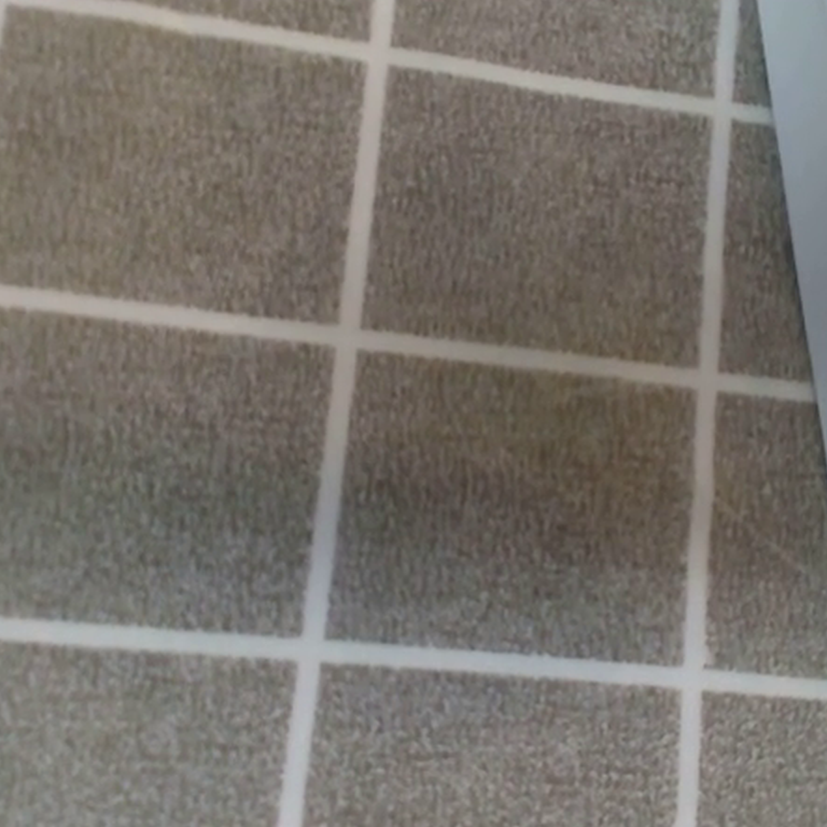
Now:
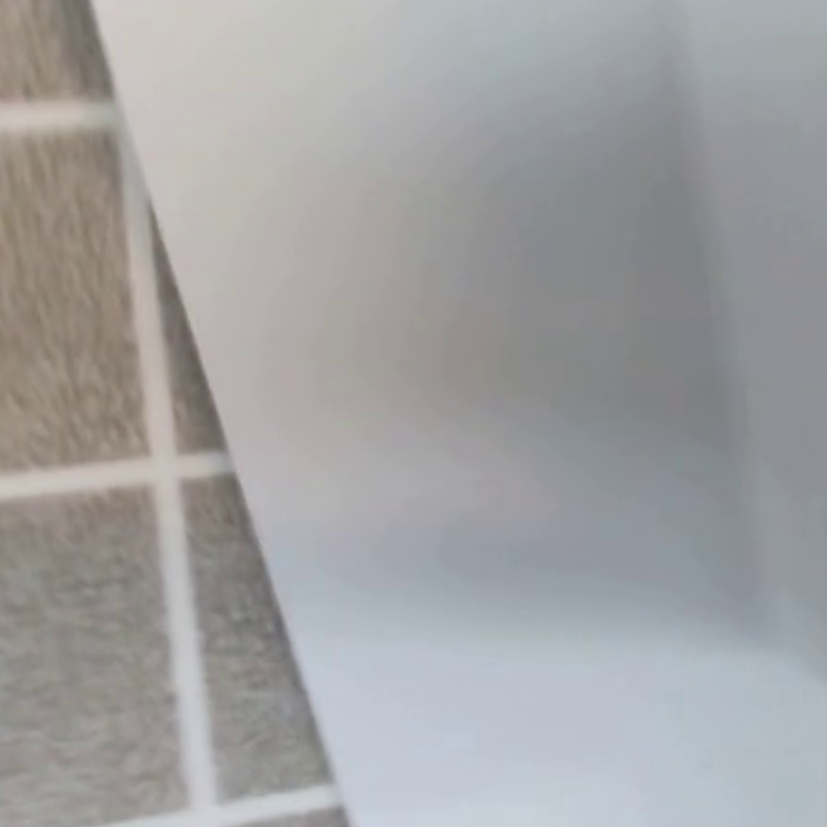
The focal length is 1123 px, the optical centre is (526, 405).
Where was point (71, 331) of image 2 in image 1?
out of view
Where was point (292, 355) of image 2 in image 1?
[824, 60]
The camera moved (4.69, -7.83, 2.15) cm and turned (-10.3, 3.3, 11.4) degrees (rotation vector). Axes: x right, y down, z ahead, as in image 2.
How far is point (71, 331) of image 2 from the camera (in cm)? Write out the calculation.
Same point in image 1: out of view, so can't triangulate
Depth by eye ≈ 12.5 cm
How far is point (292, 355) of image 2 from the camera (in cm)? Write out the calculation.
Same point in image 1: (824, 60)
Lens distortion: small
Corrected for the turn = (824, 60) rotated by (10.3, -3.3, -11.4) degrees = (677, -221)
Shift in y = -221 - 355 = -576 px
Pixels from centre = -221 - 405 = -626 px
Depth = (focal length · move down - pixels from centre · move ahead) / shift = (1123 · (-7.83) - (-626) · 2.15) / (-576) = (-8793.09 - (-1345.9)) / (-576) = -7447.19 / (-576) = 12.9 cm
